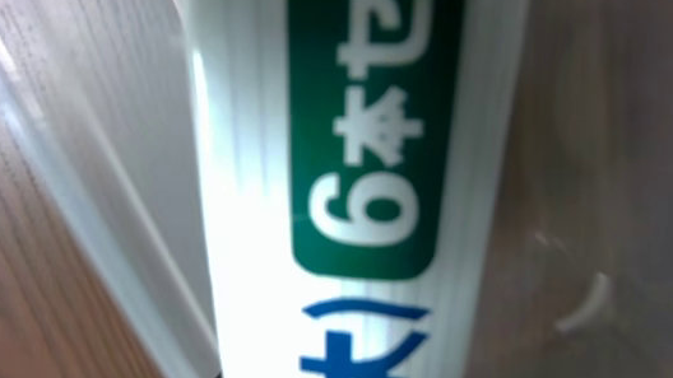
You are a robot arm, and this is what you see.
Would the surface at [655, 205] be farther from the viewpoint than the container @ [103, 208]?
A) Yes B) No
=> A
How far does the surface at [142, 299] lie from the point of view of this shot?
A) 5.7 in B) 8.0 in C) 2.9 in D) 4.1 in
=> B
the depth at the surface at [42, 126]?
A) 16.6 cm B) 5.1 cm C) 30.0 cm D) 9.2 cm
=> A
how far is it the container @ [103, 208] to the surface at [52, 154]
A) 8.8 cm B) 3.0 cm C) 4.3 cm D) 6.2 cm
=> B
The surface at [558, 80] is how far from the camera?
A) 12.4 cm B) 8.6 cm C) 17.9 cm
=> C
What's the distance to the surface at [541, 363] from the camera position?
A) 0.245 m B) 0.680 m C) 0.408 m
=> A
